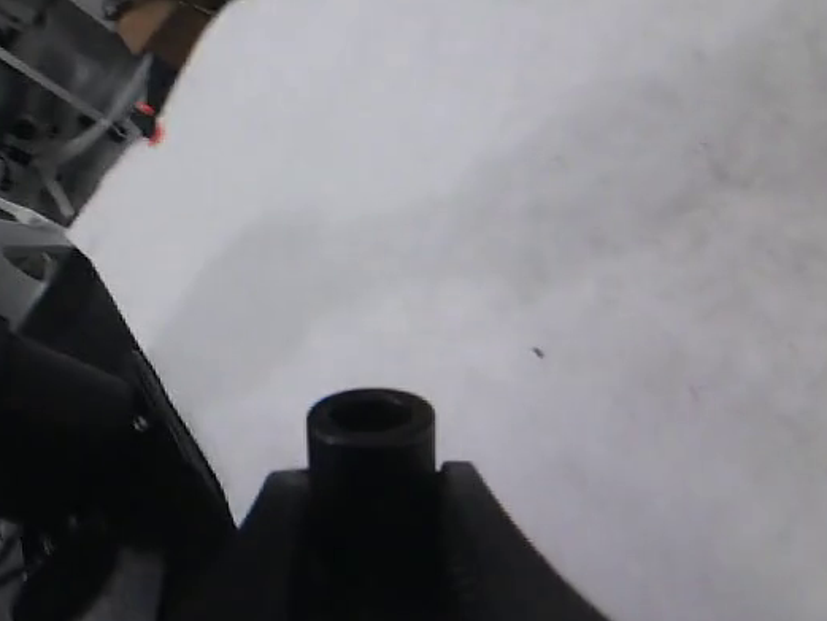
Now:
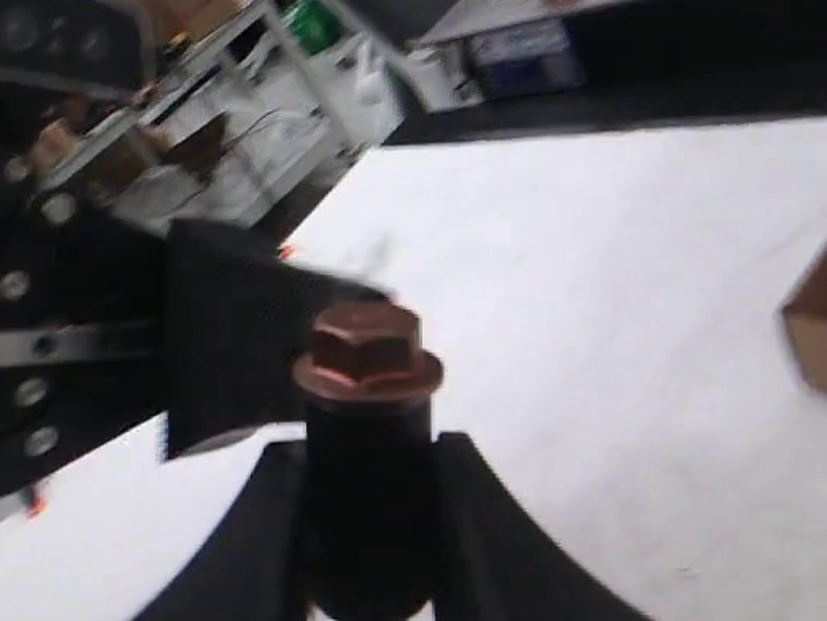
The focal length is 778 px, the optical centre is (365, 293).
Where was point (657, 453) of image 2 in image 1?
[709, 36]
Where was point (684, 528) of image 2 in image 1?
[734, 112]
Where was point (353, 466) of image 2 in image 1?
moved
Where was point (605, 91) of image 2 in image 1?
out of view
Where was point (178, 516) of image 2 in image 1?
[199, 186]
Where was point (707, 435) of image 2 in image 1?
[770, 6]
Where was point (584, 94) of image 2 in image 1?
out of view
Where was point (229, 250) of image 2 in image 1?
moved
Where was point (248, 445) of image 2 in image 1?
[259, 106]
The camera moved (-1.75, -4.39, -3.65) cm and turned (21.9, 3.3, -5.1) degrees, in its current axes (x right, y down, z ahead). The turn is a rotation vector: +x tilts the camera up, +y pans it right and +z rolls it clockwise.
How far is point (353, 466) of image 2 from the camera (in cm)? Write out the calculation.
Same point in image 1: it moved, so can't triangulate
Depth ~ 10.1 cm
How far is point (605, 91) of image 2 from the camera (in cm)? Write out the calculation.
Same point in image 1: out of view, so can't triangulate
Depth ~ 74.3 cm
